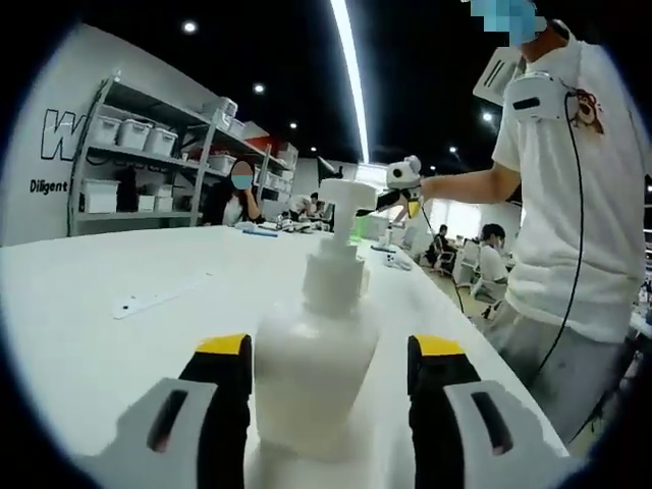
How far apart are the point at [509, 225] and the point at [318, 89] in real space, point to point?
Roughly 6.58 m.

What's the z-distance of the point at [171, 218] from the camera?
Roughly 2.31 m.

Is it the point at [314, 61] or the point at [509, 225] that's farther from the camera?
The point at [509, 225].

